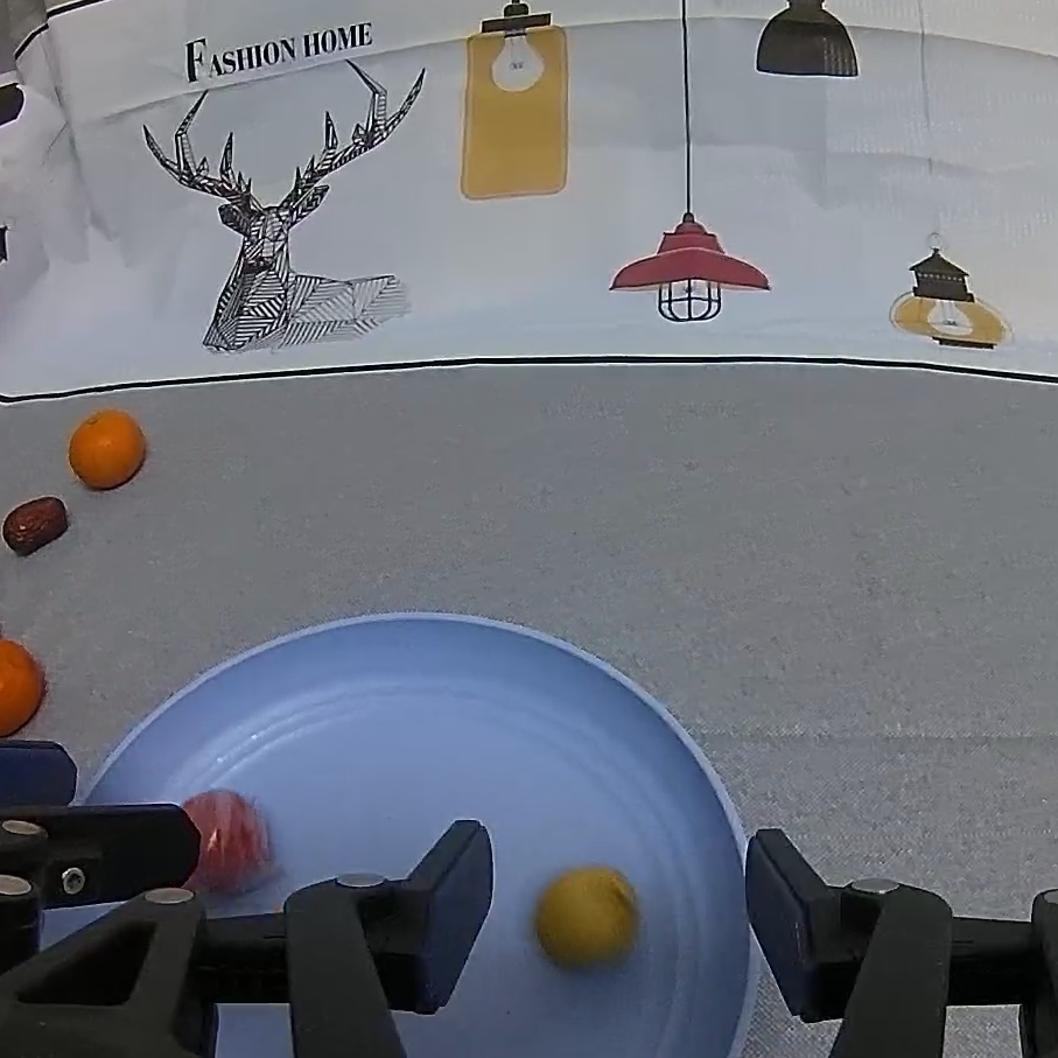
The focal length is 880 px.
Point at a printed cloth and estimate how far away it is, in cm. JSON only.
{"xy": [745, 151], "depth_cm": 42.4}
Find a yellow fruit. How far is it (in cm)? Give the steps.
Location: (588, 915)
Opposite edges: (532, 924), (640, 909)
Size in the image = sqrt((640 - 532)**2 + (924 - 909)**2) = 109 px
True size ~ 2.6 cm
Depth = focal length * true size / size in the image = 880 * 2.6 / 109 = 21.0 cm
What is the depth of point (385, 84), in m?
0.43
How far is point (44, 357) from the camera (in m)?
0.44
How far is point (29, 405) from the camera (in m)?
0.42
